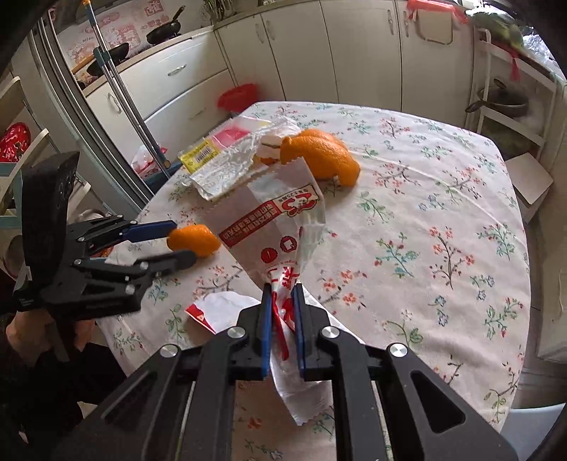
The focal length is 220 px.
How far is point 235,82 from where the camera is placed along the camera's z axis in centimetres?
123.5

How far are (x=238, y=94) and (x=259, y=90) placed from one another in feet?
0.675

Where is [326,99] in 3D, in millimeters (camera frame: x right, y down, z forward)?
(258, -827, 1100)

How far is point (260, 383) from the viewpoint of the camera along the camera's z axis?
0.132 m

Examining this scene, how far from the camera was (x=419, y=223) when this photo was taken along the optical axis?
0.578 ft

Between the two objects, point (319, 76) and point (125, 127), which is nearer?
point (125, 127)

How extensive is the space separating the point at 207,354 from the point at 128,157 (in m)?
1.226

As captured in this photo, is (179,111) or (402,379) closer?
(402,379)

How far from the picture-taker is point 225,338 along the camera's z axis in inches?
2.92

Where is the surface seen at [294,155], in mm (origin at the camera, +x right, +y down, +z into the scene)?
(12, -91, 231)

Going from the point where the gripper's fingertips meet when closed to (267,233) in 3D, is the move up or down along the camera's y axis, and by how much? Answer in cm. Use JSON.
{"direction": "up", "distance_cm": 3.9}

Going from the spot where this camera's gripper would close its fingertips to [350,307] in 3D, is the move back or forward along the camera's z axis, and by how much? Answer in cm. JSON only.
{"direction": "forward", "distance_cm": 2.3}

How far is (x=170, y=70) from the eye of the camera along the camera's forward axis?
0.831 m

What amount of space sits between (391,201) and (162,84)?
1.292 meters

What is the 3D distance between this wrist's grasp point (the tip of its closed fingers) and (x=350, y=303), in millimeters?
57

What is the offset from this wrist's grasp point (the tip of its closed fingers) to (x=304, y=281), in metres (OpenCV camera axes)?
(0.016, -0.001, 0.045)

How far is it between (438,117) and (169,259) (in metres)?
1.278

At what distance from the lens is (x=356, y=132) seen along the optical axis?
28.0 centimetres

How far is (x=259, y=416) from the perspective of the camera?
116 millimetres

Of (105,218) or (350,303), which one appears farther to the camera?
(105,218)

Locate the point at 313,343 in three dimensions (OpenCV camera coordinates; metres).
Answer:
(0.011, 0.039, 0.074)

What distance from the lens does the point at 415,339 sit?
4.85 inches

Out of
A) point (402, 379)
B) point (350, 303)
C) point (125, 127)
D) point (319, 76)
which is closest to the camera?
point (402, 379)

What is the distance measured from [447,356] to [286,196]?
0.159 m

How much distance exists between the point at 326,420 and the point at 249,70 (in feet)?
5.268

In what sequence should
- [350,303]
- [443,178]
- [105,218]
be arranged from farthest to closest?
1. [443,178]
2. [105,218]
3. [350,303]

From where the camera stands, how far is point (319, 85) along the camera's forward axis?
3.392 feet
